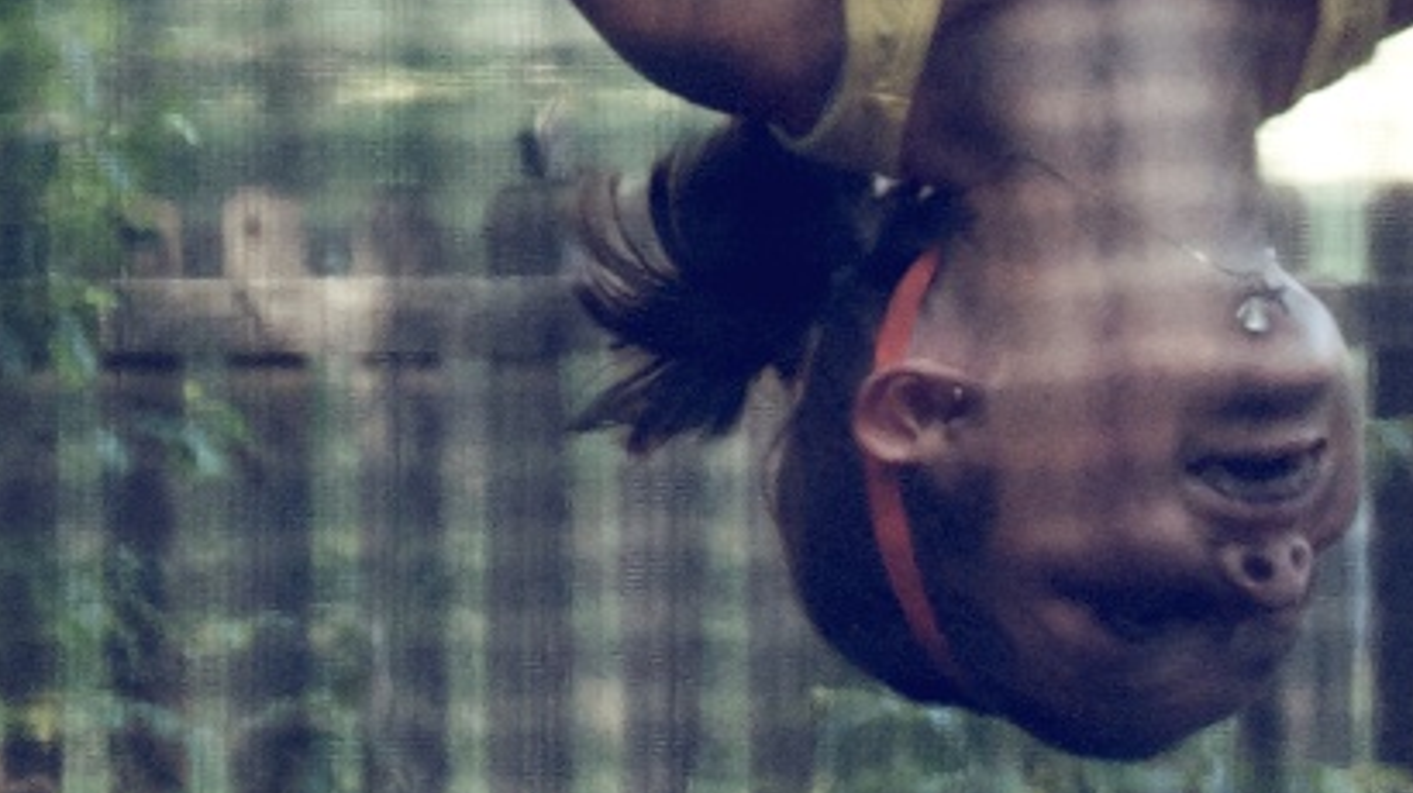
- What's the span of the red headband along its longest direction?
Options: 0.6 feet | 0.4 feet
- 0.6 feet
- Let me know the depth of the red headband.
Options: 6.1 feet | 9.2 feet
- 9.2 feet
